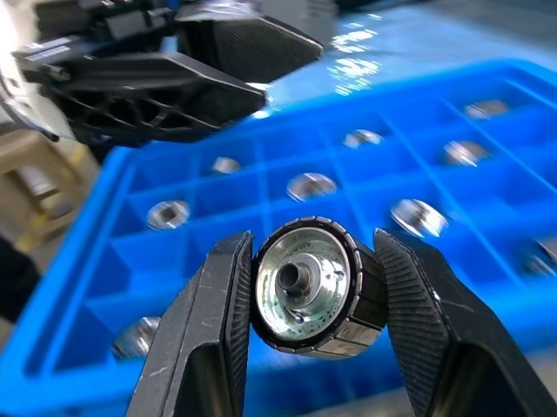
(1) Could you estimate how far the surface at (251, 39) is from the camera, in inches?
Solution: Around 5.2 inches
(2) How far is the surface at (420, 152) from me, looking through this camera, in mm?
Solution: Around 243 millimetres
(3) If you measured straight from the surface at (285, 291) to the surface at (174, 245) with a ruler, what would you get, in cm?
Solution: Around 14.8 centimetres
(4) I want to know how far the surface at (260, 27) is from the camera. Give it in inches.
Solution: Around 5.0 inches
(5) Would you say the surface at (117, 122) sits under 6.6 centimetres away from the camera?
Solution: No
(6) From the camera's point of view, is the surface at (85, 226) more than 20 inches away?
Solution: No
